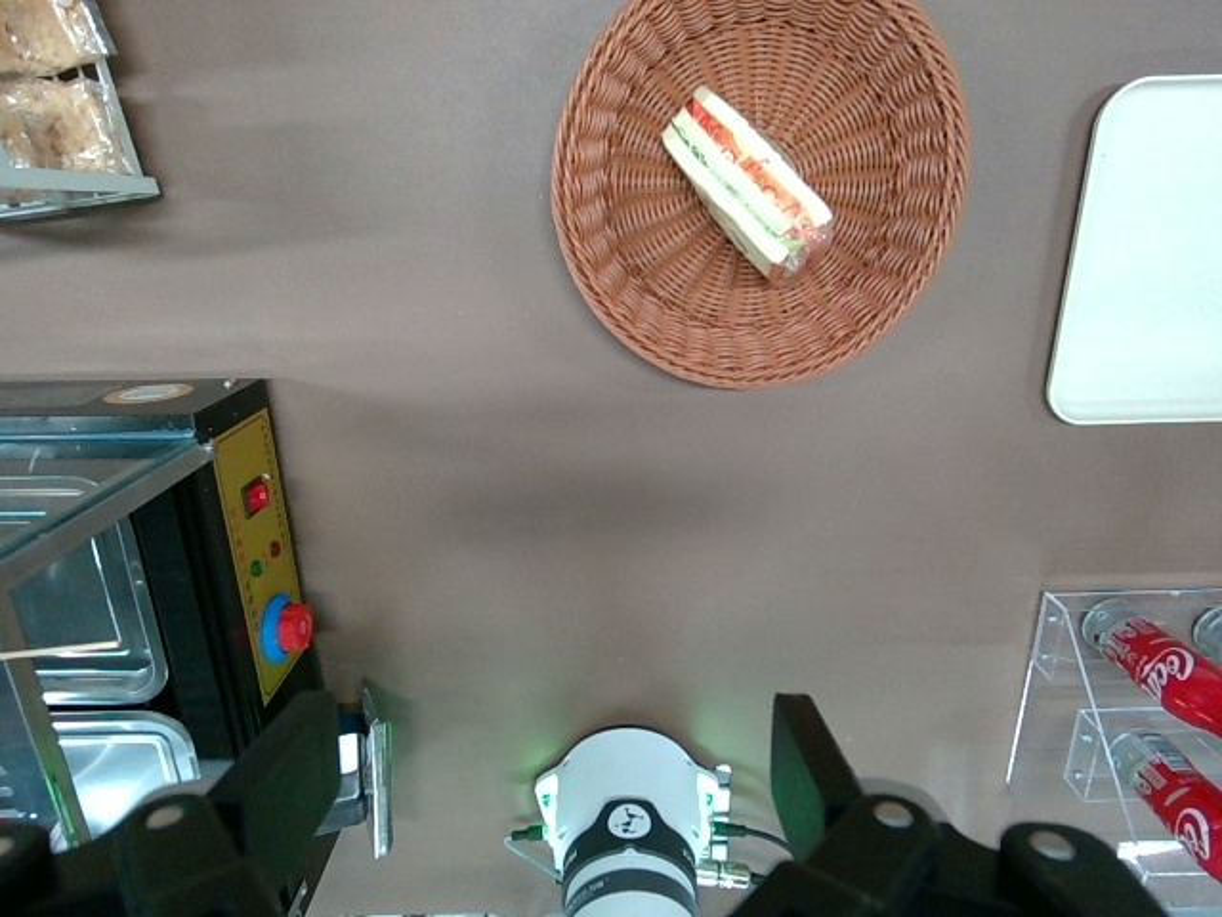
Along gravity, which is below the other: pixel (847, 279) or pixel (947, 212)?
Pixel (847, 279).
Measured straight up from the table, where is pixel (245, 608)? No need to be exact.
~4 inches.
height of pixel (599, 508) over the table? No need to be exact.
~0 inches.
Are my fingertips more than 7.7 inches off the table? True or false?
True.
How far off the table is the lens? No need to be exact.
~24 inches.
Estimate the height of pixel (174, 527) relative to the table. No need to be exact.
~5 inches.
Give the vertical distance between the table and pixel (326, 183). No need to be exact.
~0 inches.
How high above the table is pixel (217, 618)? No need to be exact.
~5 inches.
